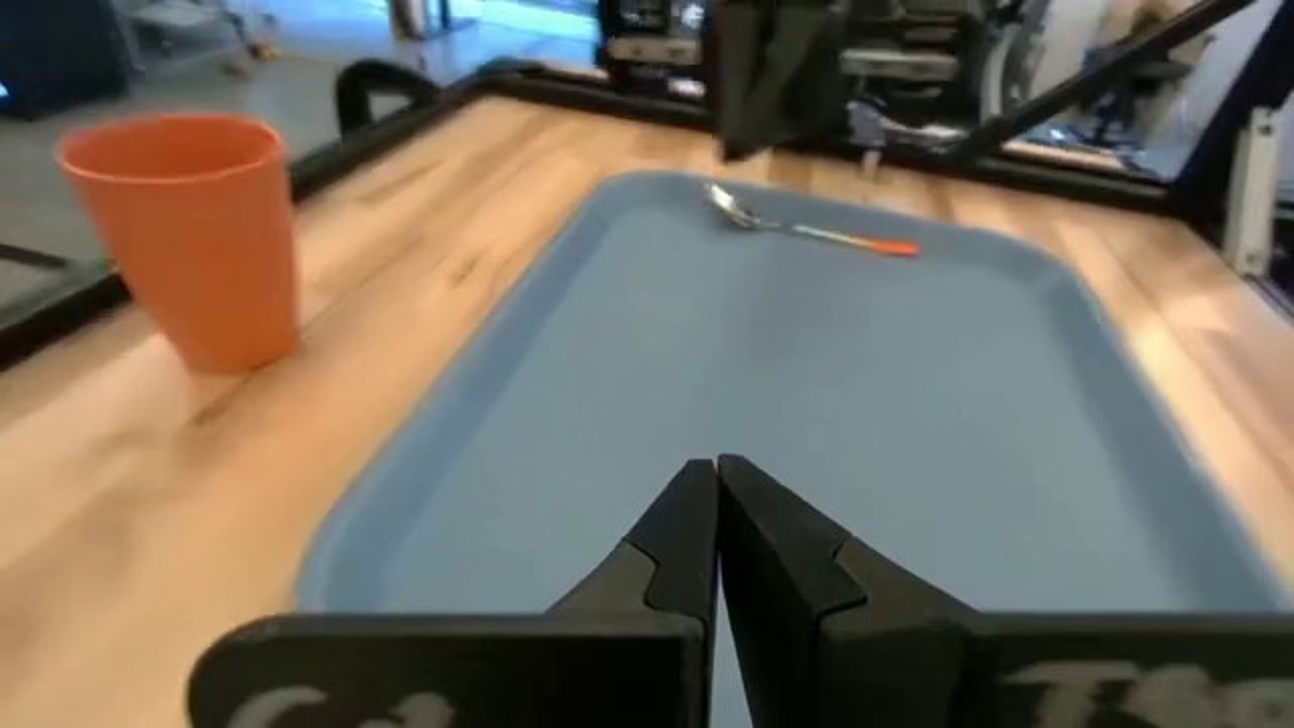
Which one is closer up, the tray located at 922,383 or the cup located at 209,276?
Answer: cup
